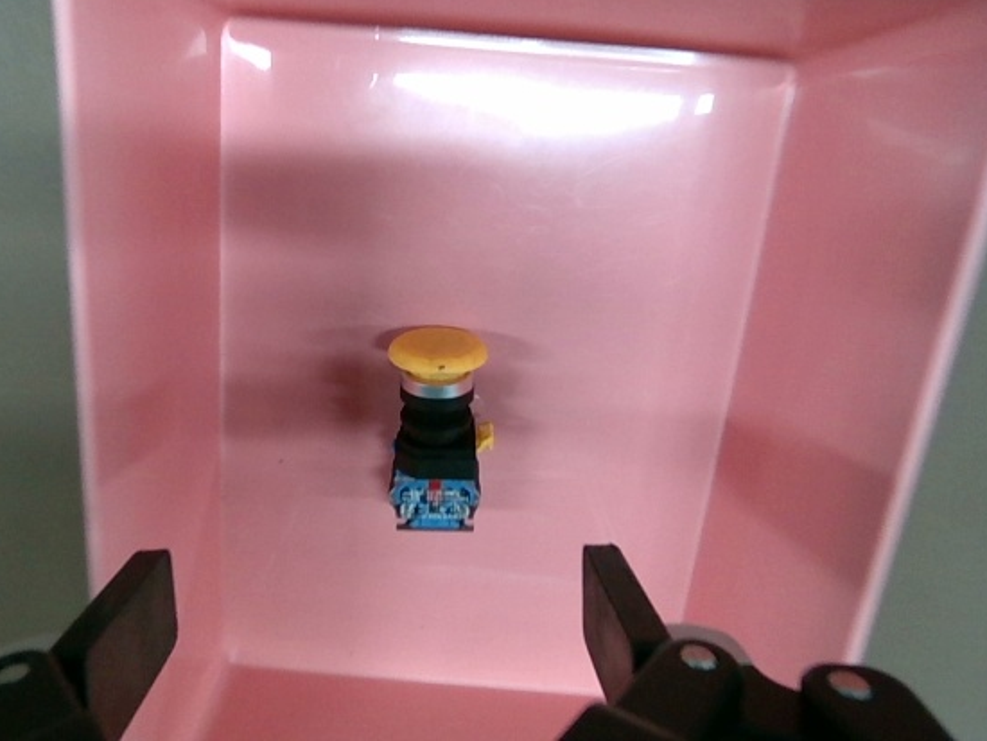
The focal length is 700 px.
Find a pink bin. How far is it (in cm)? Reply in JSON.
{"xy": [695, 174], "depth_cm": 27.3}
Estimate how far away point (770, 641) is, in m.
0.257
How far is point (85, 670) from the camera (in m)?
0.113
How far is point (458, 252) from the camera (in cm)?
28.3
